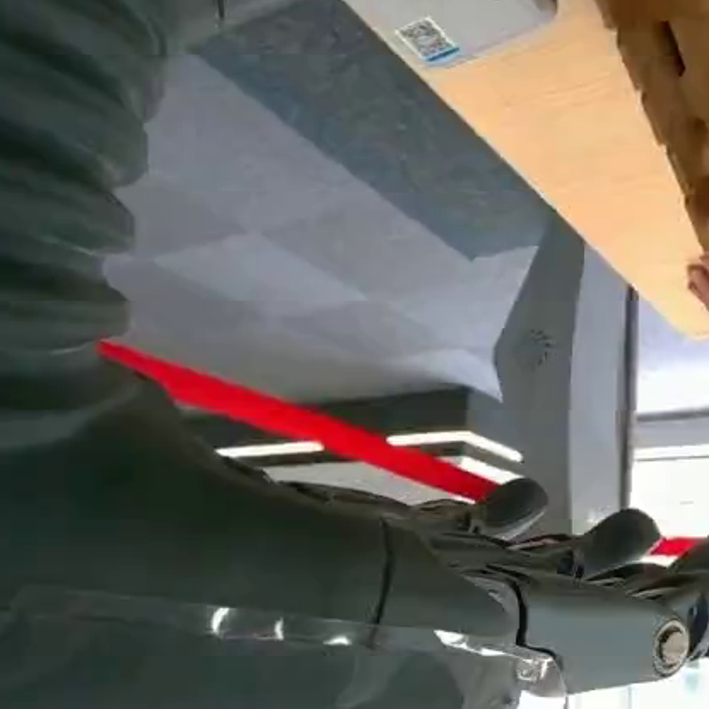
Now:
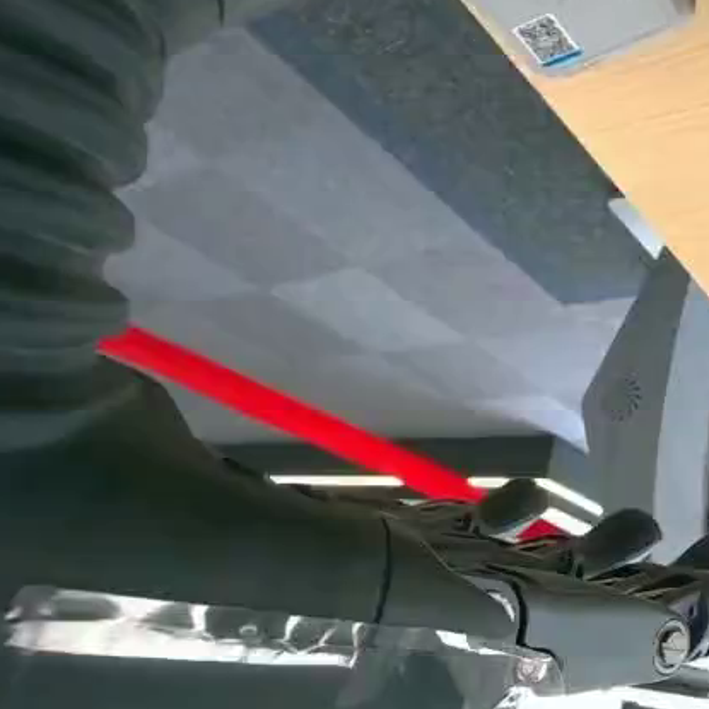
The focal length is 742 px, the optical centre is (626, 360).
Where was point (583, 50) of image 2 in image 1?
[460, 47]
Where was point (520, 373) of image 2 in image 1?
[430, 328]
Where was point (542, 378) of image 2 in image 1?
[452, 332]
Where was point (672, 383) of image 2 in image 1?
[579, 330]
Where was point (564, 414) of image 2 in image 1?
[477, 365]
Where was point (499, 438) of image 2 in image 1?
[415, 394]
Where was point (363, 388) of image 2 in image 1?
[266, 355]
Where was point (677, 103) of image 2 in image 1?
[552, 85]
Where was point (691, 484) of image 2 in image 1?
[604, 427]
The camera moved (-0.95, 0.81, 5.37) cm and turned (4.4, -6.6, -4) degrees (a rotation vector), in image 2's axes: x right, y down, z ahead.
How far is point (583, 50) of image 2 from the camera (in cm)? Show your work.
Match in image 1: (460, 47)
Lens distortion: small
Without the rotation = (460, 47) rotated by (-4.4, 6.6, 4) degrees = (570, 109)
Shift in y = 109 - 50 = 59 px
Pixels from centre = 109 - 360 = -251 px
Depth = (focal length * move down - pixels from centre * move ahead) / shift = (742 * 0.81 - (-251) * 5.37) / 59 = (601.02 - (-1347.87)) / 59 = 1948.89 / 59 = 33.0 cm
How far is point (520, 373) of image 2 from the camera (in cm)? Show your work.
Match in image 1: (430, 328)
Lens distortion: small
Without the rotation = (430, 328) rotated by (-4.4, 6.6, 4) degrees = (520, 375)
Shift in y = 375 - 373 = 2 px, too small to triangulate
Depth ~ 276.4 cm
